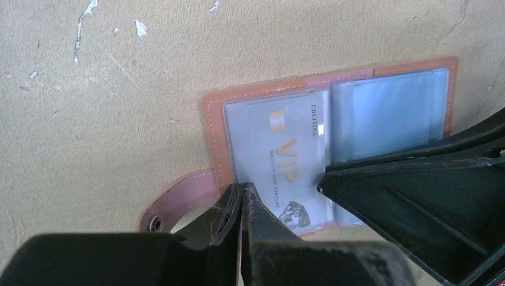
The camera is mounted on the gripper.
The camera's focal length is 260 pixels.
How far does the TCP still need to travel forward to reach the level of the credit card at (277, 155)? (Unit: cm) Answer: 1.5 centimetres
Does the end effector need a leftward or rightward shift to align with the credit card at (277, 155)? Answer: right
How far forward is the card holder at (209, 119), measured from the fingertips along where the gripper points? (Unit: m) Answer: 0.024 metres
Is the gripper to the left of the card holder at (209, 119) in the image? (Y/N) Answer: N
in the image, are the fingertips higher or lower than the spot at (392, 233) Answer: higher
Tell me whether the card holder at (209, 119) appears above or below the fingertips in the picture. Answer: above
